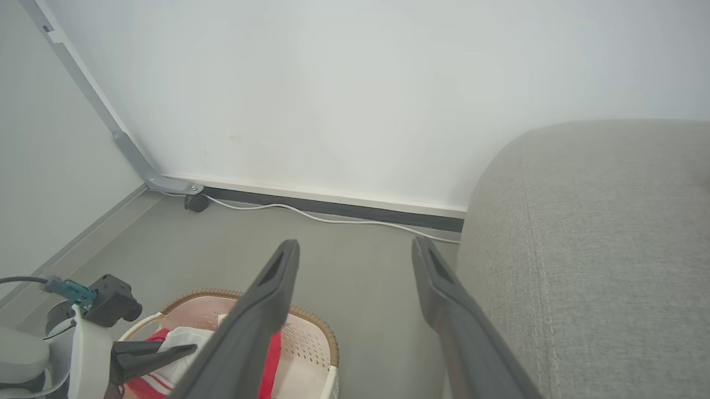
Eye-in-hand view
(1) What's nearer the camera in this picture, the point at (204, 159) or the point at (208, 69)?
Solution: point at (208, 69)
(2) Estimate, in the real 3D scene, the distance from the point at (441, 40) to the point at (208, 69). (Unit: m) Digits only.
Solution: 0.486
(3) please estimate depth for the point at (441, 40)
(Unit: m) Digits only.
Solution: 0.451
